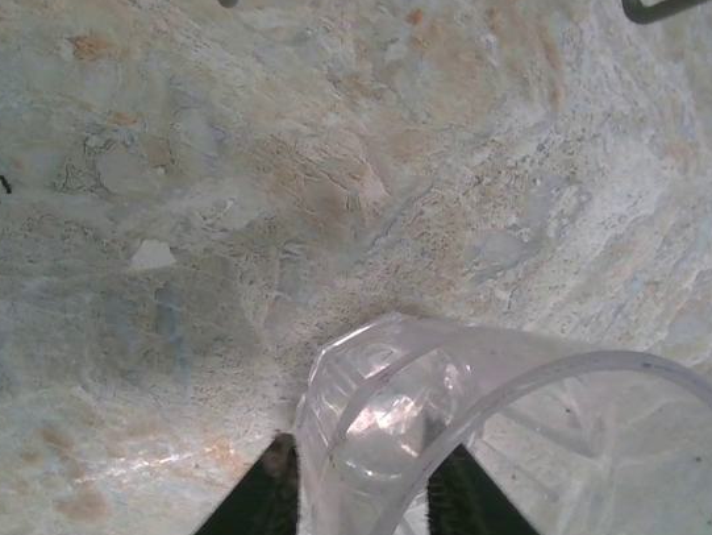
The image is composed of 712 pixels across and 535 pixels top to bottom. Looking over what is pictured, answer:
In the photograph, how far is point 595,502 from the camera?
0.20 metres

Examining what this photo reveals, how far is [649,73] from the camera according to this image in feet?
0.61

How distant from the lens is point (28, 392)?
135 mm

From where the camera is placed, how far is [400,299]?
0.540 feet

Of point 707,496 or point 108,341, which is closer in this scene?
point 108,341

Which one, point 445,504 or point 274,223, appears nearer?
point 445,504

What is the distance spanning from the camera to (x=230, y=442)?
0.500 feet

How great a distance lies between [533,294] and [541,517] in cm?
8.7

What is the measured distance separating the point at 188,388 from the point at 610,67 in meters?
0.17

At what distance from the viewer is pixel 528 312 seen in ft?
0.59

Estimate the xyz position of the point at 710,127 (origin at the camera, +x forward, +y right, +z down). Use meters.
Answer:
(0.196, 0.135, -0.053)

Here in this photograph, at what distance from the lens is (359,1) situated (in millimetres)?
153

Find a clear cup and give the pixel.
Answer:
(531, 465)

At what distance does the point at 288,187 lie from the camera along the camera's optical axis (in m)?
0.15

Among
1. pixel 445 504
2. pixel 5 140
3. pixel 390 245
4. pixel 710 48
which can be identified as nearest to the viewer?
pixel 445 504

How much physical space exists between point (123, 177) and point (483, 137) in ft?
0.36

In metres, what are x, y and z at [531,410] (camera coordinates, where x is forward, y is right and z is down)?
(0.183, 0.063, 0.051)
